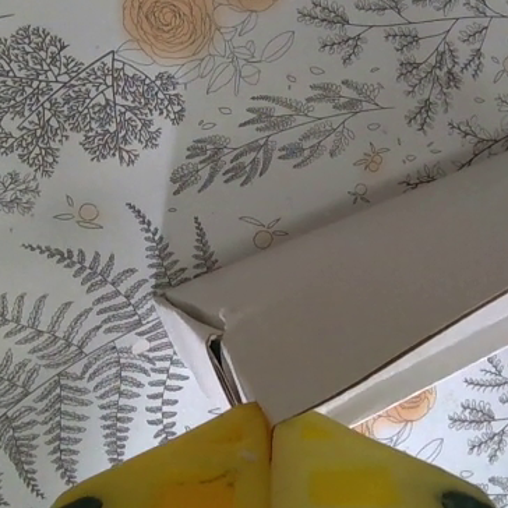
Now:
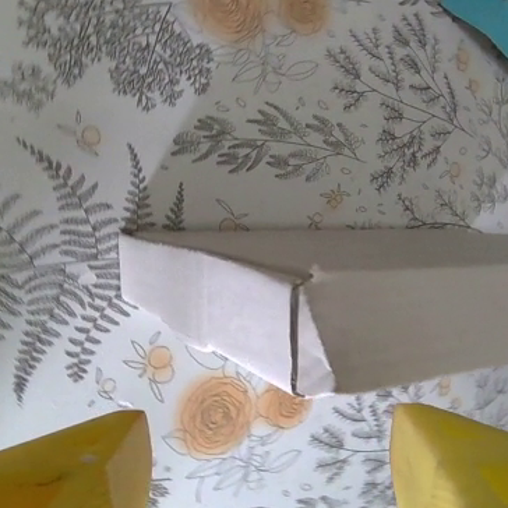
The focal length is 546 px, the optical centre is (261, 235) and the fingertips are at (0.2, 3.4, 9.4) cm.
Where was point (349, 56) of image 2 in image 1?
[326, 5]
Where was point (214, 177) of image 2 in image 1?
[228, 197]
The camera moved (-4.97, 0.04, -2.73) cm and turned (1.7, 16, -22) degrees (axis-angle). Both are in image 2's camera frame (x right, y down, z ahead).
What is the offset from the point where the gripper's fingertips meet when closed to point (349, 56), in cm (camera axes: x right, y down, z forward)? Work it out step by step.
Match in image 1: (326, 5)
Lens distortion: small
Without the rotation = (326, 5) rotated by (-1.7, -16, 22) degrees = (253, 38)
Shift in x = 253 - 349 = -96 px
Pixels from centre = 253 - 261 = -8 px
Depth = (focal length × move right - pixels from centre × move ahead) / shift = (546 × (-4.97) - (-8) × (-2.73)) / (-96) = (-2713.62 - 21.84) / (-96) = -2735.46 / (-96) = 28.5 cm
Right of the camera = (x - centre x) × depth / focal length = (349 - 261) × 28.5 / 546 = 4.6 cm
Down from the camera = (y - centre y) × depth / focal length = (56 - 235) × 28.5 / 546 = -9.3 cm
Offset = (right, down, depth) - fingertips = (4.6, -9.3, 28.5) - (0.2, 3.4, 9.4) = (4.4, -12.7, 19.1) cm
Is that point where the fingertips would close? no
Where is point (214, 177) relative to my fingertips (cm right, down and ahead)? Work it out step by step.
Match in image 1: (228, 197)
Lens distortion: small
Without the rotation = (228, 197) rotated by (-1.7, -16, 22) degrees = (87, 171)
Shift in x = 87 - 214 = -127 px
Pixels from centre = 87 - 261 = -174 px
Depth = (focal length × move right - pixels from centre × move ahead) / shift = (546 × (-4.97) - (-174) × (-2.73)) / (-127) = (-2713.62 - 475.02) / (-127) = -3188.64 / (-127) = 25.1 cm
Right of the camera = (x - centre x) × depth / focal length = (214 - 261) × 25.1 / 546 = -2.2 cm
Down from the camera = (y - centre y) × depth / focal length = (177 - 235) × 25.1 / 546 = -2.7 cm
Offset = (right, down, depth) - fingertips = (-2.2, -2.7, 25.1) - (0.2, 3.4, 9.4) = (-2.4, -6.1, 15.7) cm
Is that point where the fingertips would close? no
